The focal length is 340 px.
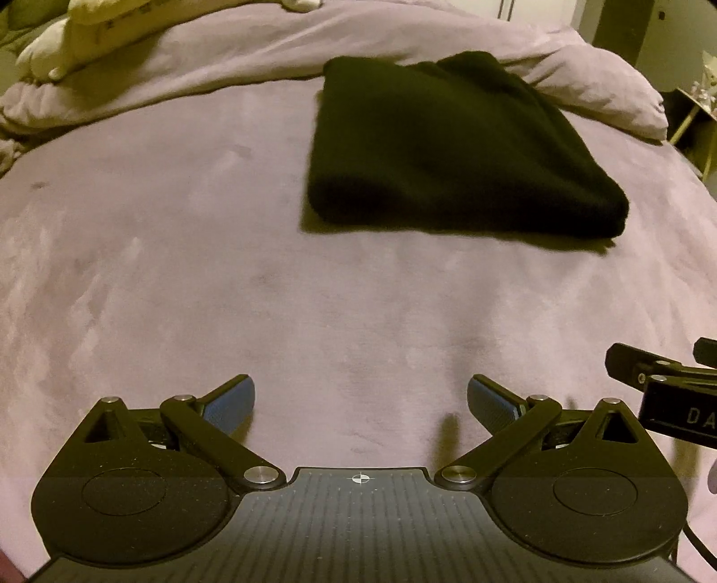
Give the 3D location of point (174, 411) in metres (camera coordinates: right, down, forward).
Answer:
(-0.053, 0.032, 0.082)

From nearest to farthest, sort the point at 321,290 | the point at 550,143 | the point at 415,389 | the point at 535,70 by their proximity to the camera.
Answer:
the point at 415,389 < the point at 321,290 < the point at 550,143 < the point at 535,70

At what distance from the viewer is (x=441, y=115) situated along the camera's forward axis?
0.753 feet

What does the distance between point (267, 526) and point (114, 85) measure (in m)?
0.704

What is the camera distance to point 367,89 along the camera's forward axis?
0.242m

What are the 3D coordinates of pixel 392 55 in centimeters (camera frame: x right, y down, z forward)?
(5.8, -41.4, 46.4)

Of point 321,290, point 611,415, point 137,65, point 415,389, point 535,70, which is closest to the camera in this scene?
point 611,415

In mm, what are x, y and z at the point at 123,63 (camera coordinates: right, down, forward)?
(-436, -433, 389)

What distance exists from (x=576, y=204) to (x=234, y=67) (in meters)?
0.540

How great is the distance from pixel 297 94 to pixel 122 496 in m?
0.487

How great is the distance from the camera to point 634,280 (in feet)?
0.695

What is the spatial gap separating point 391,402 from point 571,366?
0.356 feet

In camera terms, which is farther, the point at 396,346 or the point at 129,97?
the point at 129,97

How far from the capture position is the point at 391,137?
0.717ft

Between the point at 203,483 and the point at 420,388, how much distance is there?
0.120m

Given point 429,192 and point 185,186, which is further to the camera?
point 185,186

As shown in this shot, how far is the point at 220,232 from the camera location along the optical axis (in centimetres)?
22.0

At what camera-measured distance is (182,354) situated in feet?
0.532

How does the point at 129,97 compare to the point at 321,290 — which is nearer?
the point at 321,290

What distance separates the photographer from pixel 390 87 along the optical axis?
9.63 inches

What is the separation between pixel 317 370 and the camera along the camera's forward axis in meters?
0.162

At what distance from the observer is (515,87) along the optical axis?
0.281 metres

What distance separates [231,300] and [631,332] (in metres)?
0.268
